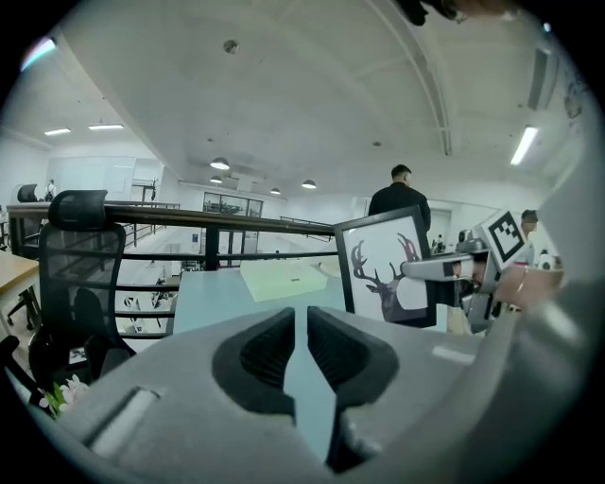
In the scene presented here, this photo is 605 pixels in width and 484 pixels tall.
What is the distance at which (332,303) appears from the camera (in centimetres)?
49.0

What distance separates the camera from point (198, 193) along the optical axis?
16.713ft

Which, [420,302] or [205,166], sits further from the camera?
[205,166]

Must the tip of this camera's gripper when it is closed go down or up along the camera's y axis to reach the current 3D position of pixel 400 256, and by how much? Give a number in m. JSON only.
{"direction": "up", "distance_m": 0.025}

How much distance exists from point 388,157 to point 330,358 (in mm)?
5044

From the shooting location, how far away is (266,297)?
0.449m

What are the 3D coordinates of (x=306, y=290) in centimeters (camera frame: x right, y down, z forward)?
(2.0, 20.5, 54.8)

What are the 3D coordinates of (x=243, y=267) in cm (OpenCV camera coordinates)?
(-24.7, 12.2, 57.2)

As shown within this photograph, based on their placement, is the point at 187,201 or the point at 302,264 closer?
the point at 302,264

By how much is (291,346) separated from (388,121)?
13.053ft

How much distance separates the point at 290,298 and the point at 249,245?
23.193ft

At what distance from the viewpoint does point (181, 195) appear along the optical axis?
4659 mm

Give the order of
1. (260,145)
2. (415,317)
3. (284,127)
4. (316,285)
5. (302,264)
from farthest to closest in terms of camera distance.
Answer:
(260,145)
(284,127)
(302,264)
(316,285)
(415,317)

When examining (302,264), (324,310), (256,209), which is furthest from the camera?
(256,209)

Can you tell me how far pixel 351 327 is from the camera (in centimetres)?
6.9

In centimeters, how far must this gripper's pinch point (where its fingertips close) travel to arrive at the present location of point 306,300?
42.3

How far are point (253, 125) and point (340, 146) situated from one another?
2465 mm

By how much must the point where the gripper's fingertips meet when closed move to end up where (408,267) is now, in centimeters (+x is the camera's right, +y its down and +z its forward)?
(15.3, -1.0, 7.3)

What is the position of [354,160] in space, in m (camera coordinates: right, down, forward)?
(1.742, -2.597, 4.151)

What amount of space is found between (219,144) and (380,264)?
5.050m

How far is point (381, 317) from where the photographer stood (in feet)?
0.651

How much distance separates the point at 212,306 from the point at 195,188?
6.652 meters

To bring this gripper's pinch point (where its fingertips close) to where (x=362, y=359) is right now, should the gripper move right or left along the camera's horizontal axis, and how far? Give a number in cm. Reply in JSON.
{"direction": "right", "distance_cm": 2.0}

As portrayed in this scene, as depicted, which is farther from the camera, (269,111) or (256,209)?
(256,209)

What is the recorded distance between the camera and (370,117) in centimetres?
236.3

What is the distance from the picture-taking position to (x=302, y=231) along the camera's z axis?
0.983 metres

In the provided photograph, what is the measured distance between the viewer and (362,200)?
17.314ft
